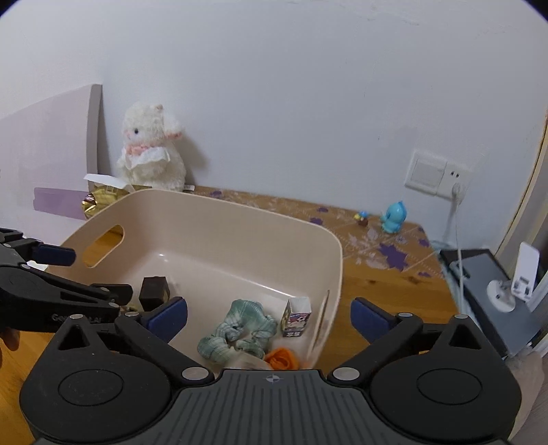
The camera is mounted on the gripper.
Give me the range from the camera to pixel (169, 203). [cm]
33.5 cm.
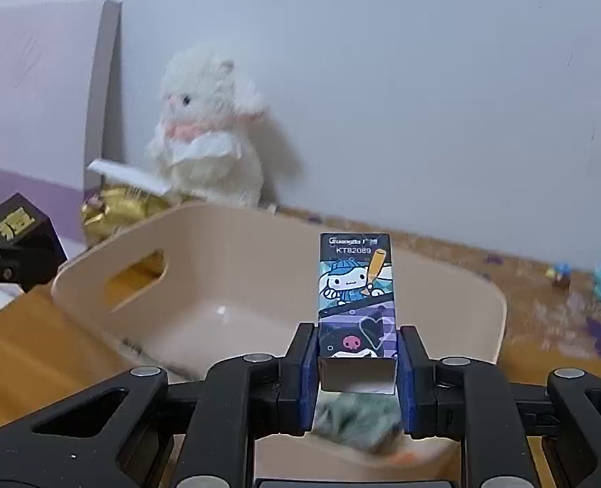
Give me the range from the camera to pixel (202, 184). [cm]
62.3 cm.
